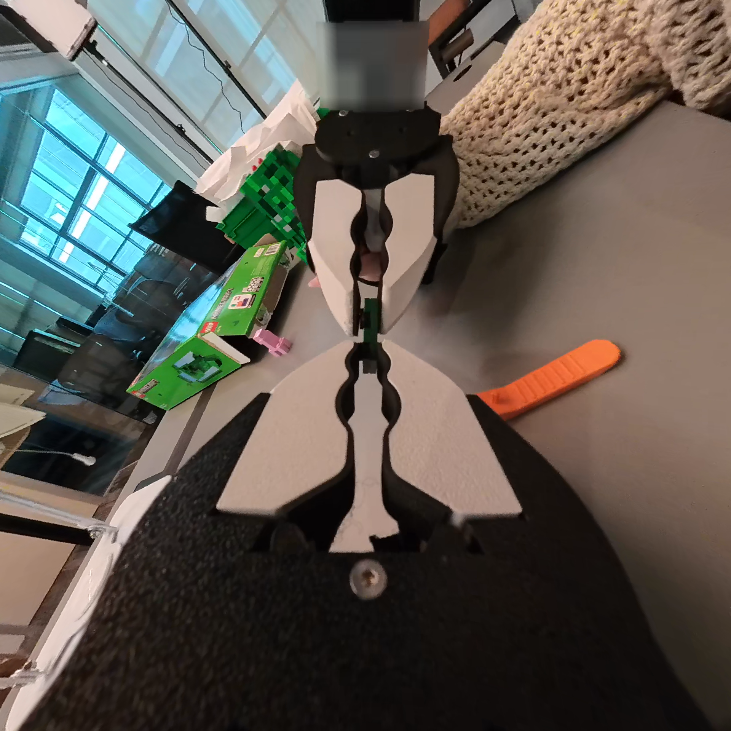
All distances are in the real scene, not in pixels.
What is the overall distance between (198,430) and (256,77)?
171.01 inches

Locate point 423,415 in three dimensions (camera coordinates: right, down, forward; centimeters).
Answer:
(1.7, 1.4, 8.7)

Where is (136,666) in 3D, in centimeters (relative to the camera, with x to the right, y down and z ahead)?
(-3.0, 4.0, 4.1)

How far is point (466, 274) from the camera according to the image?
239 mm

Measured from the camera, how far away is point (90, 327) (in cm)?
497.0

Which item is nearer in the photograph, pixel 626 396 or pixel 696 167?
pixel 626 396

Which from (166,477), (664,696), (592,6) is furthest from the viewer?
(166,477)

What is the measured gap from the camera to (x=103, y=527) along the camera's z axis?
0.395 m

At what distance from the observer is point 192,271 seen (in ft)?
11.935

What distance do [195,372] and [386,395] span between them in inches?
17.97

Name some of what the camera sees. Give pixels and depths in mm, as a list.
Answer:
- knit sleeve [554, 118]: 214 mm
- orange brick separator [554, 375]: 146 mm
- green built model [273, 198]: 374 mm
- green lego box [213, 336]: 391 mm
- small dark green lego assembly [371, 320]: 140 mm
- grey table [613, 494]: 114 mm

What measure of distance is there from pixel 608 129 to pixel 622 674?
298mm

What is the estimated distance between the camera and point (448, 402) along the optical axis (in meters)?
0.092

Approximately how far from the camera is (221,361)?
44.6 centimetres

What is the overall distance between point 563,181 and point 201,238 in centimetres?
146.4

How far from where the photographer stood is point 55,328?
464.6cm

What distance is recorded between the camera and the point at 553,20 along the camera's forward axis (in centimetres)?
20.3

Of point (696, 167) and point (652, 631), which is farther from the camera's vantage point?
point (696, 167)
